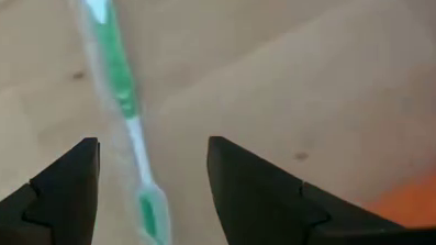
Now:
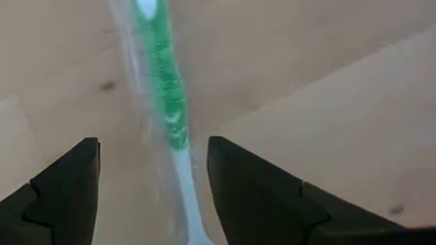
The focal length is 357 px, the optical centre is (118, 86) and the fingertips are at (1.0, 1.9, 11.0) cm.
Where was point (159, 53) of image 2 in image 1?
[111, 48]
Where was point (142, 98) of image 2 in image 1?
[99, 82]
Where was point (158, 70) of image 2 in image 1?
[111, 61]
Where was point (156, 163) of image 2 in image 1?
[112, 129]
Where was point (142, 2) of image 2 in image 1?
[96, 12]
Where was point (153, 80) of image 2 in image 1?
[107, 69]
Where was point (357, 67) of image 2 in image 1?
[265, 50]
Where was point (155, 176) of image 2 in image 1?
[113, 139]
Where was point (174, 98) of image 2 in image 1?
[123, 80]
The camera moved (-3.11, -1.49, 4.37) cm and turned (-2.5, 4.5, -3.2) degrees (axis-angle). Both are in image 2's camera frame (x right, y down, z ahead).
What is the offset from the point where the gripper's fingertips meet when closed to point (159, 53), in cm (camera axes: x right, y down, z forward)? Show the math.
In image 1: (111, 48)
Lens distortion: small
Without the rotation = (111, 48) rotated by (2.5, -4.5, 3.2) degrees = (85, 31)
Disparity in x = 85 - 159 = -74 px
Pixels from centre = 85 - 118 = -33 px
Depth = (focal length * move right - pixels from centre * move ahead) / disparity = (357 * (-3.11) - (-33) * 4.37) / (-74) = (-1110.27 - (-144.21)) / (-74) = -966.06 / (-74) = 13.1 cm
Right of the camera = (x - centre x) * depth / focal length = (159 - 118) * 13.1 / 357 = 1.5 cm
Down from the camera = (y - centre y) * depth / focal length = (53 - 86) * 13.1 / 357 = -1.2 cm
Offset = (right, down, depth) - fingertips = (1.5, -1.2, 13.1) - (1.0, 1.9, 11.0) = (0.5, -3.1, 2.1) cm
Would closing now pinch that exact spot? no
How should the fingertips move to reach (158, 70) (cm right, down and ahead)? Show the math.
In image 1: (111, 61)
Lens distortion: small
Without the rotation = (111, 61) rotated by (2.5, -4.5, 3.2) degrees = (85, 44)
Disparity in x = 85 - 158 = -73 px
Pixels from centre = 85 - 118 = -33 px
Depth = (focal length * move right - pixels from centre * move ahead) / disparity = (357 * (-3.11) - (-33) * 4.37) / (-73) = (-1110.27 - (-144.21)) / (-73) = -966.06 / (-73) = 13.2 cm
Right of the camera = (x - centre x) * depth / focal length = (158 - 118) * 13.2 / 357 = 1.5 cm
Down from the camera = (y - centre y) * depth / focal length = (70 - 86) * 13.2 / 357 = -0.6 cm
Offset = (right, down, depth) - fingertips = (1.5, -0.6, 13.2) - (1.0, 1.9, 11.0) = (0.5, -2.5, 2.2) cm
Would closing now pinch that exact spot? no
